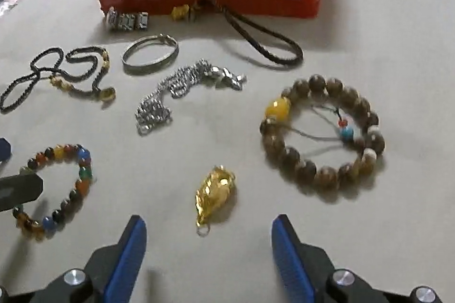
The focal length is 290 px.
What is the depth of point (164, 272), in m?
0.127
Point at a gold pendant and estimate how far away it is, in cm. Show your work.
Pixel: (215, 194)
Opposite edges: (195, 219), (229, 171)
Size in pixels = sqrt((229 - 195)^2 + (219 - 171)^2) = 59 px
Actual size: about 2.9 cm
Depth = focal length * actual size / size in pixels = 290 * 2.9 / 59 = 14.3 cm
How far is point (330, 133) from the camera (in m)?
0.158
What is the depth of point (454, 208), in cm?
11.5
